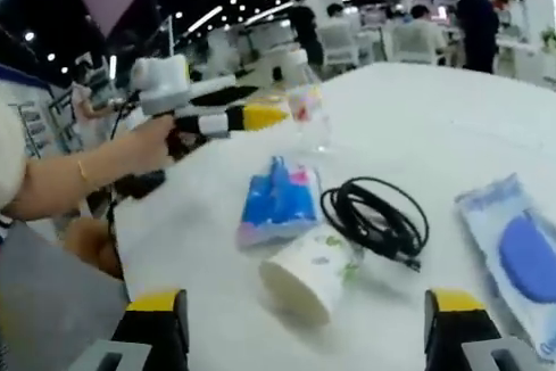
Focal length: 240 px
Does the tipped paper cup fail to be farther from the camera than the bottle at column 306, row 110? yes
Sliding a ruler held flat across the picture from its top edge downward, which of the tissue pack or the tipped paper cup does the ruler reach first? the tissue pack
